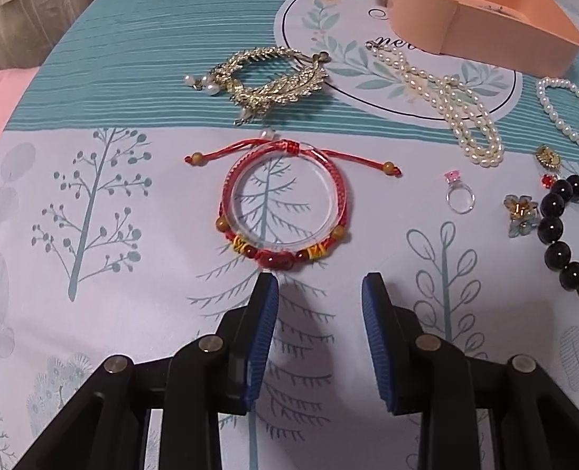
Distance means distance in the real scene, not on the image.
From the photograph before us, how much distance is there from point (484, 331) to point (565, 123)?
172 millimetres

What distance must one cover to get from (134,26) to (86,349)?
25.9 cm

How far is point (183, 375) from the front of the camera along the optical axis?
0.07m

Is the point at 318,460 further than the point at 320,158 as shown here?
No

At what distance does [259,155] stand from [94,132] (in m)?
0.12

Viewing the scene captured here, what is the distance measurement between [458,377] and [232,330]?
0.06 metres

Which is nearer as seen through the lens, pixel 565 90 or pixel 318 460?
pixel 318 460

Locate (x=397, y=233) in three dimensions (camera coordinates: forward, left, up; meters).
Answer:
(0.149, -0.051, 0.000)

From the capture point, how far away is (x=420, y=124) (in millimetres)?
171

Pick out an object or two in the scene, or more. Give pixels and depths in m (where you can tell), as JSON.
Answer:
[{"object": "flower charm", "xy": [520, 213], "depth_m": 0.138}, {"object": "pink tray", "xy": [488, 15], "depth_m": 0.152}, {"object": "small ring", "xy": [459, 194]}, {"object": "red cord bracelet", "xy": [285, 205]}, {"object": "gold bracelet", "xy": [267, 86]}, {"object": "long pearl necklace", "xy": [451, 107]}]

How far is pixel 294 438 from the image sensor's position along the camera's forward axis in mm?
120

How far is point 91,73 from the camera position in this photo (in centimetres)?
20.3

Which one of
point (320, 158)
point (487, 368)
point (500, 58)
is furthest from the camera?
point (500, 58)

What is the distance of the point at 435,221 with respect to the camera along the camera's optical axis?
0.15 meters

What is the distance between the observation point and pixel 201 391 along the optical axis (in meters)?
0.07

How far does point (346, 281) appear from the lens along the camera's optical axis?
14.2cm

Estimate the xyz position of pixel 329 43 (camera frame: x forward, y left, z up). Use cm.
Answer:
(20.0, -2.6, 13.5)

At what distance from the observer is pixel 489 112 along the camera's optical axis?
0.17 metres
